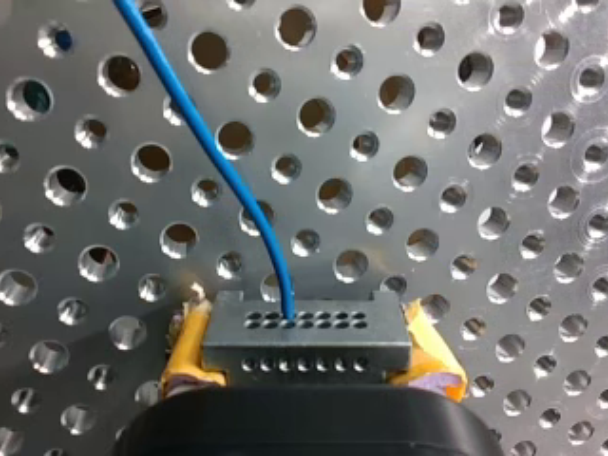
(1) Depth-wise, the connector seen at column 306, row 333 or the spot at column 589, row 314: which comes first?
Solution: connector seen at column 306, row 333
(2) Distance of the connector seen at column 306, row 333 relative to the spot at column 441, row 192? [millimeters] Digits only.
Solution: 58
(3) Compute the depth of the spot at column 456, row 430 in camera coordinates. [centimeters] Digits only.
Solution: 7.8
